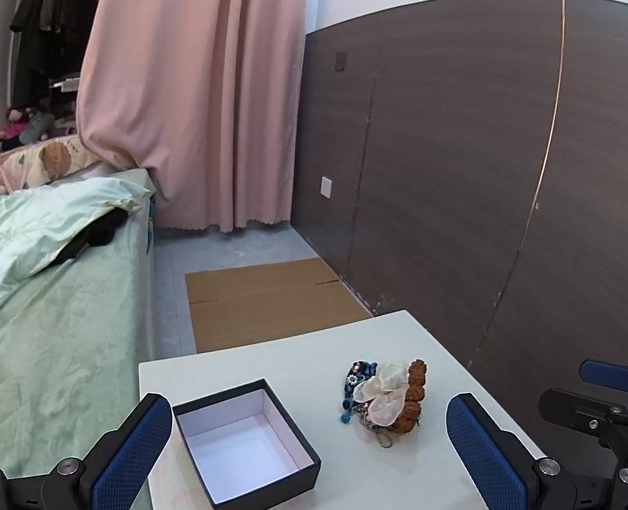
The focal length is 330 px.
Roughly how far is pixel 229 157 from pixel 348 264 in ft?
2.620

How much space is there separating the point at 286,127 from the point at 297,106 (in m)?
0.138

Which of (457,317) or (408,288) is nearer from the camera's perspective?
(457,317)

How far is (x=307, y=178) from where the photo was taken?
68.28 inches

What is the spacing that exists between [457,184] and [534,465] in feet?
2.924

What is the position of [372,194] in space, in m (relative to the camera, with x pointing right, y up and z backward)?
(0.219, 0.231, -1.227)

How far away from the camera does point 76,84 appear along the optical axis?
1.189 m

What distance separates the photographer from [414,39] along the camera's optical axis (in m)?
0.885

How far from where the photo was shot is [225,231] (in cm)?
175.7

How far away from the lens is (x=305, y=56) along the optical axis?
1595 millimetres

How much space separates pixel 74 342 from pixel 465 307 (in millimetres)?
916

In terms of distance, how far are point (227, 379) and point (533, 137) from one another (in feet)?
2.561

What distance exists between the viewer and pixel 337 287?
4.739 feet

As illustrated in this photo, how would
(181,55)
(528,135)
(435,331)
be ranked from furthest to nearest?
(181,55)
(435,331)
(528,135)

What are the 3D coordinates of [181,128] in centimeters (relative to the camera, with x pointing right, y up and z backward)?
(-63.3, 63.5, -143.6)

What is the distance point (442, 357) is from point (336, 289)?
98.7 cm

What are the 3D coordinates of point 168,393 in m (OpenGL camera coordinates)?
(-0.179, -0.165, -0.349)

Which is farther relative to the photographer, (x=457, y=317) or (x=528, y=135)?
(x=457, y=317)

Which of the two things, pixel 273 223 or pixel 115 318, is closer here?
pixel 115 318

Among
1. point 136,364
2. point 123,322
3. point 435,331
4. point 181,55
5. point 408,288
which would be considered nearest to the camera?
point 136,364

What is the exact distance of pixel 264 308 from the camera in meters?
1.265

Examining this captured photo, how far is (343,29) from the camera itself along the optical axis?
123.6 centimetres

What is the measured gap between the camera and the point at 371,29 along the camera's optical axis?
106.6 cm
